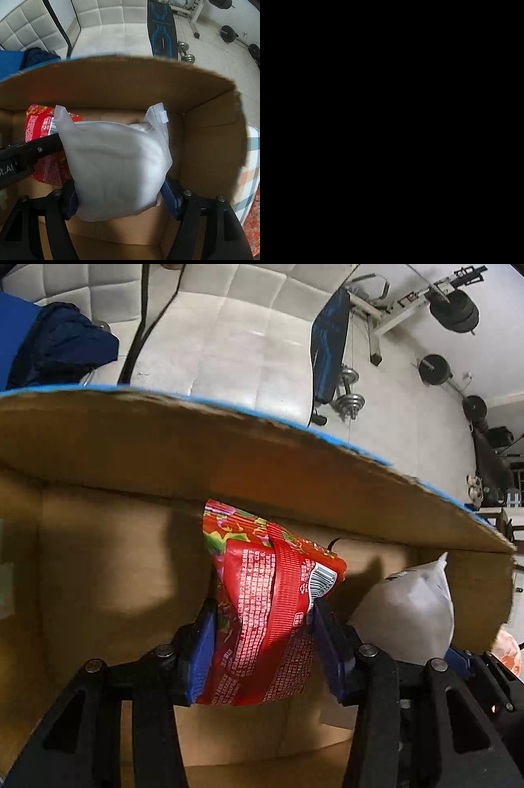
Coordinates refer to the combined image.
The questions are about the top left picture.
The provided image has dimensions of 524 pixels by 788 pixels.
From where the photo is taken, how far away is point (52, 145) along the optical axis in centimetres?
9.4

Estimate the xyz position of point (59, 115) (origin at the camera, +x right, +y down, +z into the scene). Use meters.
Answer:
(-0.058, -0.013, 0.090)

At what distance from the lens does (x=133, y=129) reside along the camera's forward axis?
8.9cm

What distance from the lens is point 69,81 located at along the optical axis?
85mm

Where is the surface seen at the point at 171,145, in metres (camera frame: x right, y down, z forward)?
(0.055, 0.019, 0.156)

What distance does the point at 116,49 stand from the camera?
1.588 feet

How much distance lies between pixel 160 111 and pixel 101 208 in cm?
9.2

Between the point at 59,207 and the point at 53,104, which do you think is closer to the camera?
the point at 59,207

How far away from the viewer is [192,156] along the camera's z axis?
130 mm

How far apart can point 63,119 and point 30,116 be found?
0.065m

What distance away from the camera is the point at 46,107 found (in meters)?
0.122

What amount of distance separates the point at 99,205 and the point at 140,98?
0.102 metres

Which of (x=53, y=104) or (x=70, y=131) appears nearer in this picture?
(x=70, y=131)

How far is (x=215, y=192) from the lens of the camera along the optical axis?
0.257ft

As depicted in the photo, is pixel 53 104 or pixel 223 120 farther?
pixel 53 104

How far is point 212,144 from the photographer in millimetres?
96

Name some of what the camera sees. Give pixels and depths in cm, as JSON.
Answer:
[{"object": "cardboard box", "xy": [213, 112], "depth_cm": 9.5}, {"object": "white pouch", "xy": [116, 164], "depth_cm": 8.1}]

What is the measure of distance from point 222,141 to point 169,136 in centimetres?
7.9
